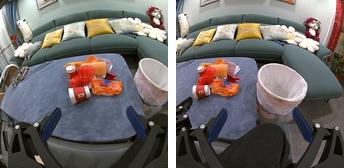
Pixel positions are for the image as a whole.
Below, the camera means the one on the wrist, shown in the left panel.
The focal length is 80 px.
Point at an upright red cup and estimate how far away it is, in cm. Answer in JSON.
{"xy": [71, 72], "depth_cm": 39.3}
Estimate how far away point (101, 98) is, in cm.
35.3
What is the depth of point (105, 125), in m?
0.27
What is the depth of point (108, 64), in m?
0.44
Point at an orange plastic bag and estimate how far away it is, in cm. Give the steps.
Pixel: (106, 87)
Endpoints: (92, 86), (121, 89)
Size in the image = sqrt((121 - 92)^2 + (89 - 86)^2) = 29 px
Actual size: about 13.5 cm
Distance = focal length * actual size / size in the image = 80 * 13.5 / 29 = 37.2 cm
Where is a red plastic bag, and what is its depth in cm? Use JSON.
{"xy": [84, 76], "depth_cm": 35.4}
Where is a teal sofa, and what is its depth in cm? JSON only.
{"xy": [113, 42], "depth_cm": 93.9}
